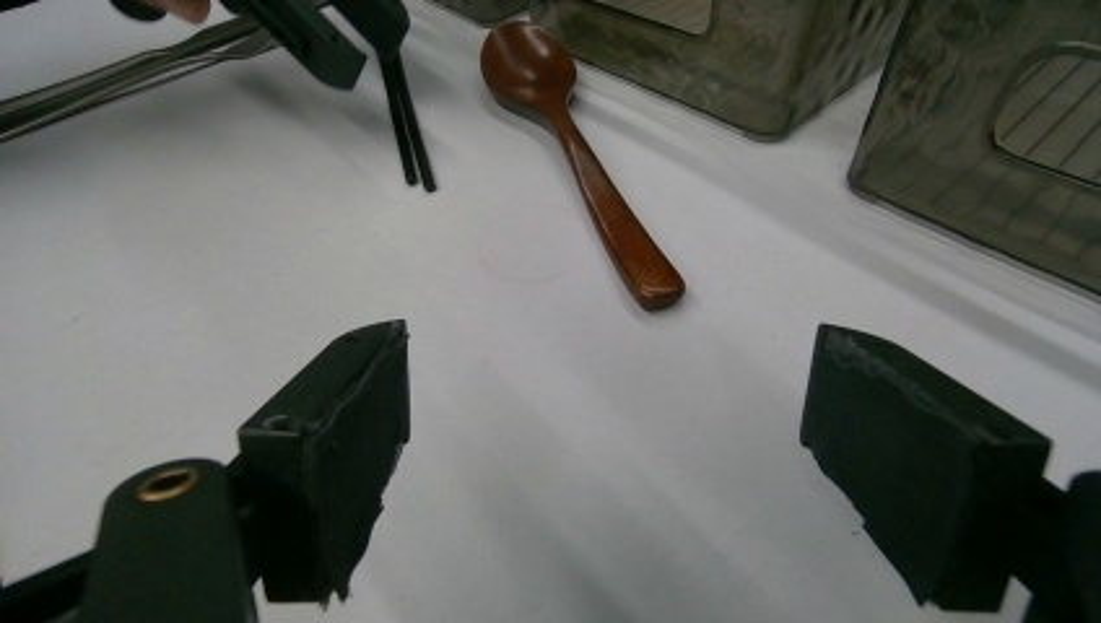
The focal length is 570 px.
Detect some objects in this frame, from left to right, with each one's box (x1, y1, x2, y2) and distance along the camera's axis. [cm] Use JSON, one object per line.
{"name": "brown wooden spoon", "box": [480, 21, 686, 309], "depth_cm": 24.4}
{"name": "transparent gray plastic bin", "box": [530, 0, 906, 140], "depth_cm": 20.4}
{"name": "transparent gray plastic bin", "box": [849, 0, 1101, 293], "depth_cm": 15.8}

